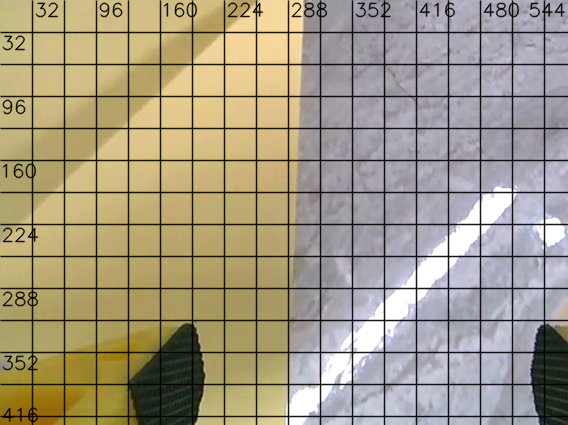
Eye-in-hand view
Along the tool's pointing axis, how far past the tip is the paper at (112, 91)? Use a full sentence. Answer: Counting only the direction the gripper points, the paper at (112, 91) is ahead of the jaw tips by 1.0 in.
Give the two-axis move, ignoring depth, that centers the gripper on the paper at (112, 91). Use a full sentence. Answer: To aim the arm at the paper at (112, 91), jog it 1.8 in left and 1.5 in up.
